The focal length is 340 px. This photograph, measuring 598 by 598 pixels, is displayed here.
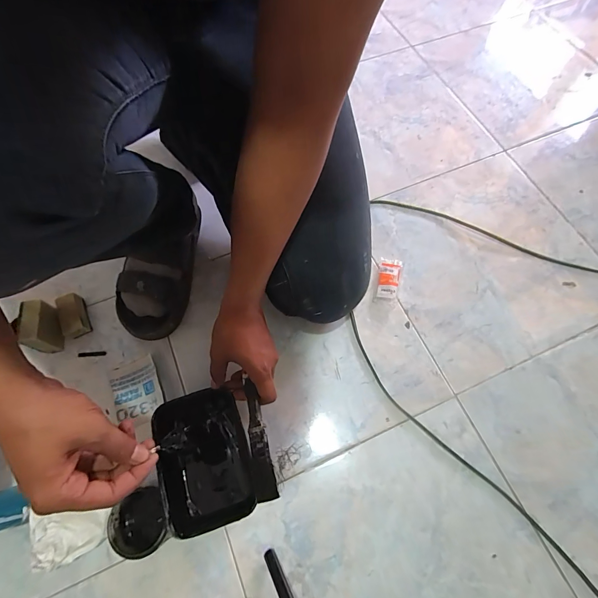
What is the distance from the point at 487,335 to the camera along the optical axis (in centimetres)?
57.7

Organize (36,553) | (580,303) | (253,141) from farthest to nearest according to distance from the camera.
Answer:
(580,303)
(36,553)
(253,141)

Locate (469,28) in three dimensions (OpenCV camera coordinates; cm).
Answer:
(45.7, -72.2, 91.0)

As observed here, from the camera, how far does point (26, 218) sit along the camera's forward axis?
0.190 m

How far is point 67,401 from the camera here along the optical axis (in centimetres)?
27.7

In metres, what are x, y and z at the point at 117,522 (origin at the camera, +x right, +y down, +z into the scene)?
(-0.239, 0.293, 0.447)

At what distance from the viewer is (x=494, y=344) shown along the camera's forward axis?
571mm

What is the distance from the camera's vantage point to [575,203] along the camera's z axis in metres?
0.694

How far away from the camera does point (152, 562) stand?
1.486ft

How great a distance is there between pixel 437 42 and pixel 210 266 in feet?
2.776

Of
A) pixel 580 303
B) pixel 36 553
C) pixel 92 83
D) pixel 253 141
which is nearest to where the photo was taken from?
pixel 92 83

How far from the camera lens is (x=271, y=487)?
39.4 cm

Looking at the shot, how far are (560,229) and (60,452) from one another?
0.838 m

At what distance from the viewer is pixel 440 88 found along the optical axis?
81.8 cm

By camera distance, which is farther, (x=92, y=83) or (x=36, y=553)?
(x=36, y=553)

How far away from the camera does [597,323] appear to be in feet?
1.906

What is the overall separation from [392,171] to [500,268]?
0.295 meters

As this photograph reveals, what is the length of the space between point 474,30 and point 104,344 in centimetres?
116.5

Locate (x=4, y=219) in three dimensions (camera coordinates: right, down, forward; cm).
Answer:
(-15.6, -4.2, 18.0)

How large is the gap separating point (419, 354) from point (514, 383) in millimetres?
154

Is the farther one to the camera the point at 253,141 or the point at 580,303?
the point at 580,303

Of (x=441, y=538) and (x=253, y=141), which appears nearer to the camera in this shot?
(x=253, y=141)

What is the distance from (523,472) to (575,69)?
3.682 feet
